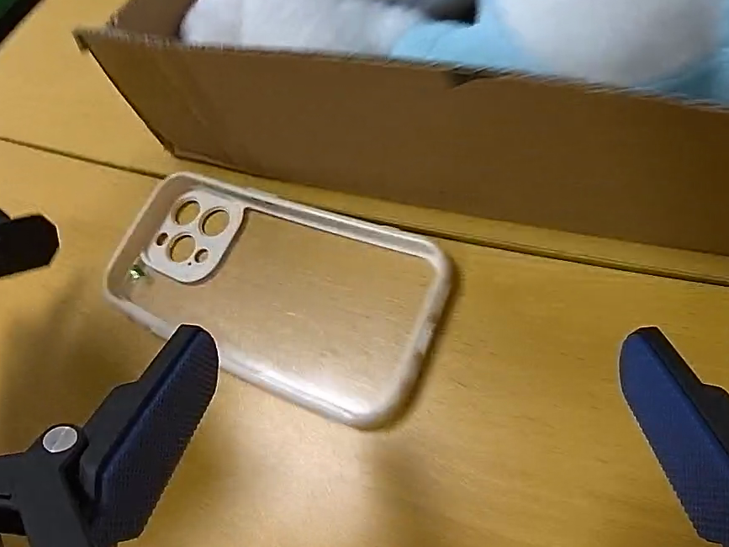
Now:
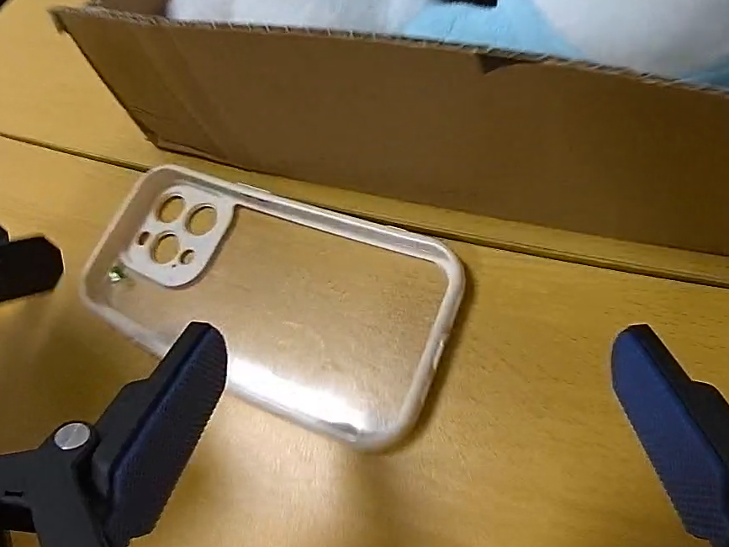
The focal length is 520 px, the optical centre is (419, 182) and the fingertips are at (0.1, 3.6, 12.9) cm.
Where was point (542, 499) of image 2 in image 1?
[525, 477]
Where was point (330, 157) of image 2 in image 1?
[329, 164]
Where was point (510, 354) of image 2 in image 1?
[498, 344]
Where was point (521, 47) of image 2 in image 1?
[491, 63]
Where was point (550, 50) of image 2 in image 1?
[517, 64]
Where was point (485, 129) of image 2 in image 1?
[462, 136]
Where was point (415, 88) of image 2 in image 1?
[397, 102]
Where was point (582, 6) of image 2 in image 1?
[550, 22]
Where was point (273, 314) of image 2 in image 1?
[279, 306]
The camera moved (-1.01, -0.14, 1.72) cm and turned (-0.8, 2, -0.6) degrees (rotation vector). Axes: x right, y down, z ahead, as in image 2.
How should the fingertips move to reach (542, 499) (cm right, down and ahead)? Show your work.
In image 1: (525, 477)
Lens distortion: too large to triangulate
Depth ≈ 12.7 cm
Right of the camera ≈ 3.6 cm
Down from the camera ≈ 9.2 cm
Offset = (right, down, depth) - fingertips = (3.6, 9.2, 12.7) - (0.1, 3.6, 12.9) = (3.5, 5.6, -0.2) cm
Would the fingertips close on that exact spot? no
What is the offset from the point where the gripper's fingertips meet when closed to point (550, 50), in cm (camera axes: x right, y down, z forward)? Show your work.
In image 1: (517, 64)
Lens distortion: small
Without the rotation = (517, 64) rotated by (0.8, -2, 0.6) degrees = (500, 58)
Disparity in x = 500 - 550 = -50 px
Pixels from centre = 500 - 419 = 81 px
Depth = (focal length × move right - pixels from centre × move ahead) / disparity = (520 × (-1.01) - 81 × 1.72) / (-50) = (-525.2 - 139.32) / (-50) = -664.52 / (-50) = 13.3 cm
Right of the camera ≈ 3.5 cm
Down from the camera ≈ -3.5 cm
Offset = (right, down, depth) - fingertips = (3.5, -3.5, 13.3) - (0.1, 3.6, 12.9) = (3.4, -7.1, 0.4) cm
Would the fingertips close on that exact spot? no
